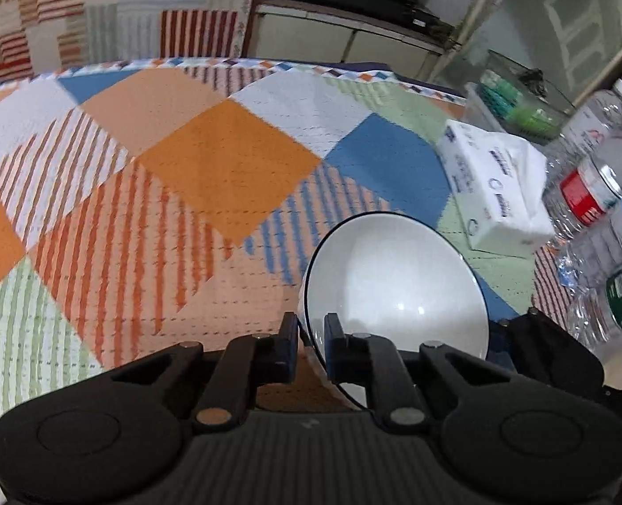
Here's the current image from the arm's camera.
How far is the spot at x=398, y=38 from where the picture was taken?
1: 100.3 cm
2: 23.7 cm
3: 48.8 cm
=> 1: 100.3 cm
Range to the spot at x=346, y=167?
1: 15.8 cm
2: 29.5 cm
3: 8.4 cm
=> 2: 29.5 cm
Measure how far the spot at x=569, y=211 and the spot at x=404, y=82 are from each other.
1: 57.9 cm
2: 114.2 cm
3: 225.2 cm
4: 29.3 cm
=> 4: 29.3 cm
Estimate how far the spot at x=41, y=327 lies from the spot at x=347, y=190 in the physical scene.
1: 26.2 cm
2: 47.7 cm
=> 1: 26.2 cm
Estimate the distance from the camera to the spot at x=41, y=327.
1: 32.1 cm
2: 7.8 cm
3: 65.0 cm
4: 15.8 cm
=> 4: 15.8 cm
